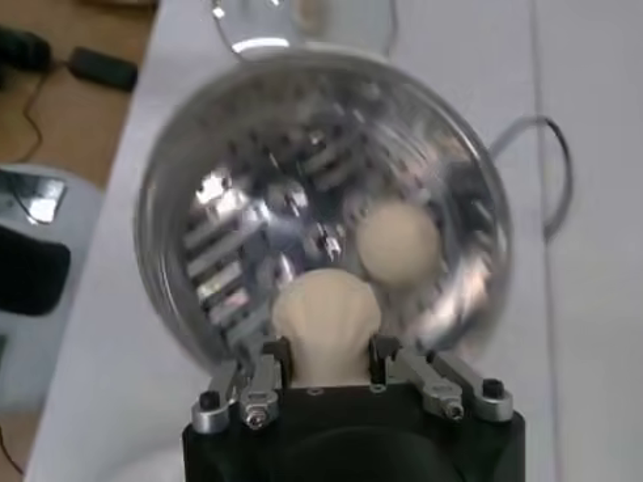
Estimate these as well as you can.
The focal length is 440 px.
range to point (575, 237) - 62.5 centimetres
point (503, 337) depth from viewpoint - 56.2 centimetres
sensor-to-point (352, 195) distance - 38.7 centimetres
range point (635, 76) to point (503, 337) - 52.3 centimetres
deeper object, point (457, 25) vs point (561, 367) - point (457, 25)
farther one between point (635, 76) and point (533, 231) - point (635, 76)
